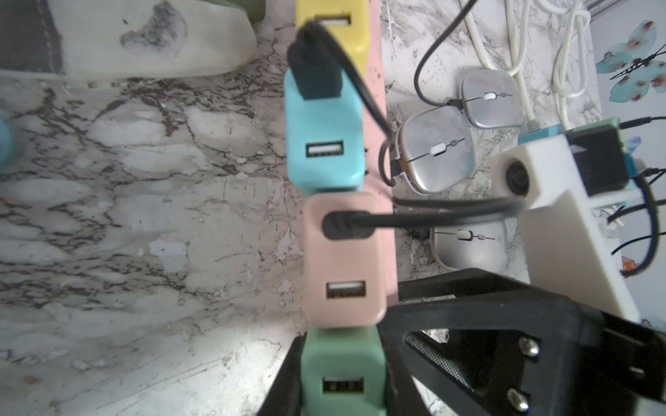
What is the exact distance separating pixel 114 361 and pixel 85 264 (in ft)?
0.135

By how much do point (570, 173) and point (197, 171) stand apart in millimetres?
173

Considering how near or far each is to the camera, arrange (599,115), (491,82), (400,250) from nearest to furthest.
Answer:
(400,250) < (491,82) < (599,115)

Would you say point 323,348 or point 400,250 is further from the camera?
point 400,250

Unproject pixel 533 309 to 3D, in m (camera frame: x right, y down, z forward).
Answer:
(0.077, 0.035, 0.091)

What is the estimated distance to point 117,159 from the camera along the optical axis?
10.6 centimetres

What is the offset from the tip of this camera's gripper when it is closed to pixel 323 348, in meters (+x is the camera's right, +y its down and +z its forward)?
(-0.004, -0.014, -0.030)

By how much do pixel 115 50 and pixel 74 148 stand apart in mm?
44

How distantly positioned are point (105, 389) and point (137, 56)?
0.138m

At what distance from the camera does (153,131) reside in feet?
0.373

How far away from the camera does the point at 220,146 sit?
12.8 cm

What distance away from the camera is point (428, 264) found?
0.655 ft

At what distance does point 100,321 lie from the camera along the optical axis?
9.9 centimetres

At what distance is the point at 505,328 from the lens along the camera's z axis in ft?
0.302

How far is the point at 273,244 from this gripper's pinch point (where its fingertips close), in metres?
0.065

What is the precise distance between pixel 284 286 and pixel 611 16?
875 millimetres

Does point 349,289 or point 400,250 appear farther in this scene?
point 400,250

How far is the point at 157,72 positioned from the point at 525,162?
17.3cm

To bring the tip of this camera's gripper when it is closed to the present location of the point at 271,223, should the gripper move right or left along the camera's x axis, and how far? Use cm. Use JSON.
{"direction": "left", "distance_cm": 3.8}

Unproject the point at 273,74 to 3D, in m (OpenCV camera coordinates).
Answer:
(-0.039, -0.080, 0.146)

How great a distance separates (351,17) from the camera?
81 millimetres

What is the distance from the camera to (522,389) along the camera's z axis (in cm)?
8.6

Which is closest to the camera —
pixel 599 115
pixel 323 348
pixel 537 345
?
pixel 323 348

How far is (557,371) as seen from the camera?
8.3 centimetres

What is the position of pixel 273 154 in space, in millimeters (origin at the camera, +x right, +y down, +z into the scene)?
(-38, -33, 142)

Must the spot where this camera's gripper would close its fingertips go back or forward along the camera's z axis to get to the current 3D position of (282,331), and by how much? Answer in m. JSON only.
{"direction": "forward", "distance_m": 0.041}

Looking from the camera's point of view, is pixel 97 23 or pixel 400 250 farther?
pixel 400 250
